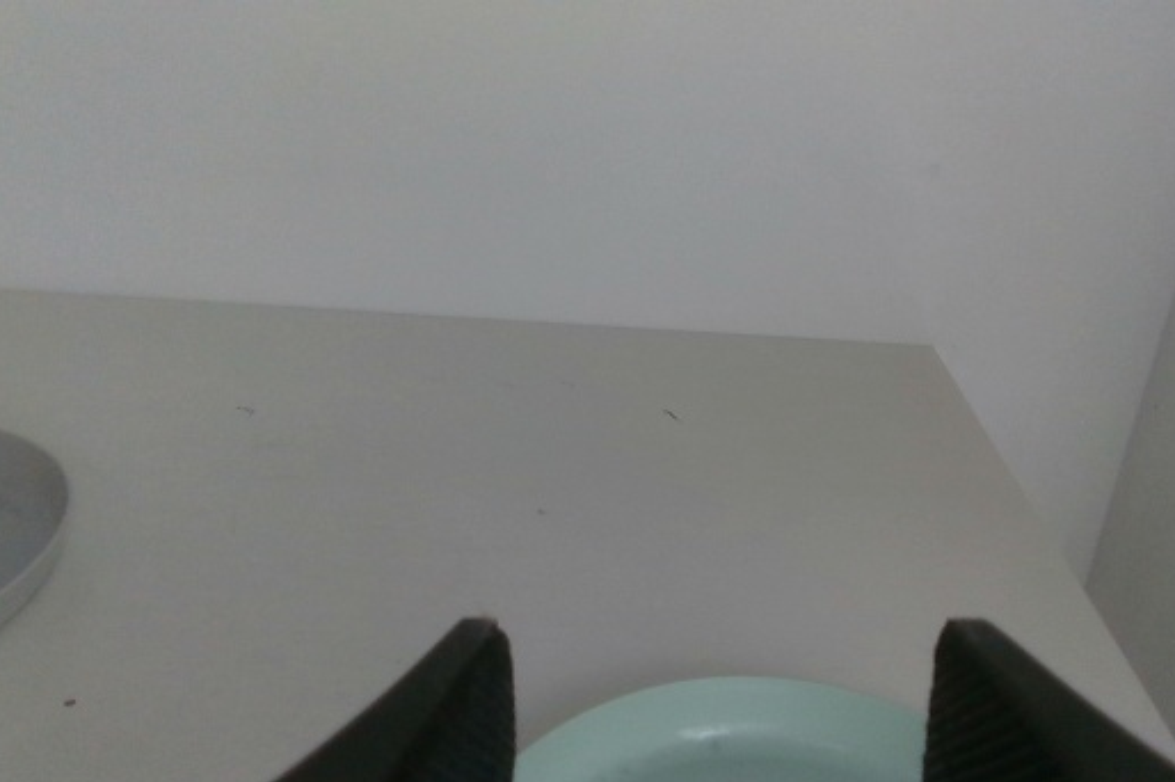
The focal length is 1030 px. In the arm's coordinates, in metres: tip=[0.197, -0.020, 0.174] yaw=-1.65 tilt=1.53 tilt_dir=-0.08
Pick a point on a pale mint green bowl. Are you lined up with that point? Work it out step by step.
Pale mint green bowl: pixel (723, 751)
Spot straight below the gripper: below the image
Offset right in the image ≈ 0.015 m
Offset up in the image ≈ 0.166 m
Image right, in the arm's axes = (cos(yaw), sin(yaw)) = (cos(-1.65), sin(-1.65)) = (-0.079, -0.997)
Image up, in the arm's axes = (-sin(yaw), cos(yaw)) = (0.997, -0.079)
Move = offset right · image right + offset up · image up = 0.015 · (-0.079, -0.997) + 0.166 · (0.997, -0.079) = (0.164, -0.028) m
Target = tip + move = (0.197, -0.020) + (0.164, -0.028) = (0.361, -0.048) m
Length of the move = √(0.164² + (-0.028)²) = 0.166 m
Lined up (within 0.02 m)? 0.166 ≥ 0.02, so no
